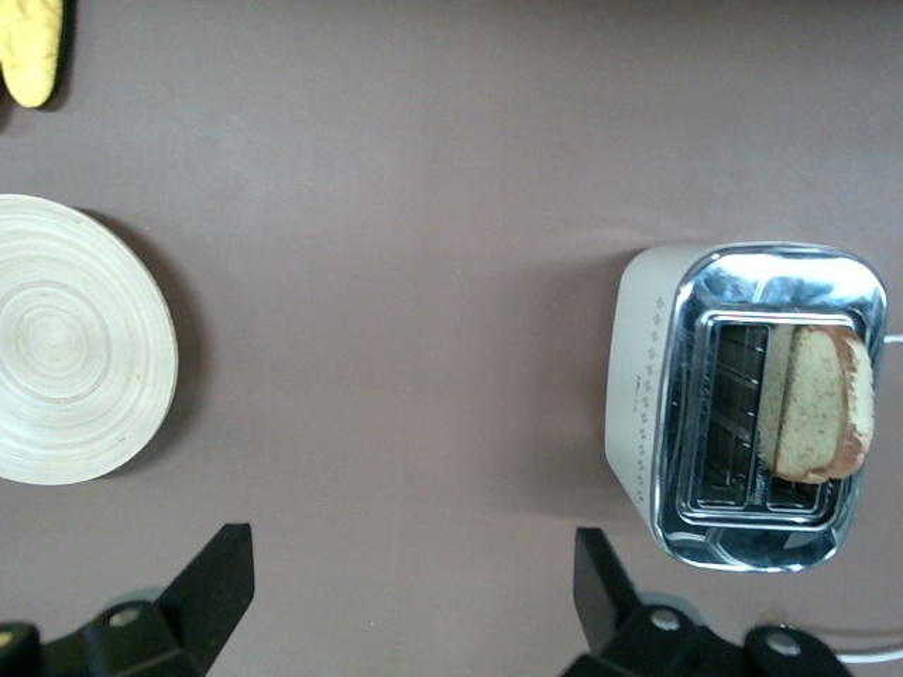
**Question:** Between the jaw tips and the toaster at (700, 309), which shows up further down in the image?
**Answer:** In the image, the jaw tips appear further down.

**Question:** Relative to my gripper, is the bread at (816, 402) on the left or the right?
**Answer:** Looks like right.

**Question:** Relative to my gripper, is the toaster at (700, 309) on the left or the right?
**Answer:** Looks like right.

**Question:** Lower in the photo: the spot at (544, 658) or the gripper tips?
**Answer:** The spot at (544, 658) is lower in the photo.

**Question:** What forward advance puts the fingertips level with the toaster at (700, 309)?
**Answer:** 22.5 centimetres.

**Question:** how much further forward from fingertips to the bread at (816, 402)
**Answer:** Close to 19.7 centimetres.

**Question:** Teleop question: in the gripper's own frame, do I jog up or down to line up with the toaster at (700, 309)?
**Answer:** Go up.

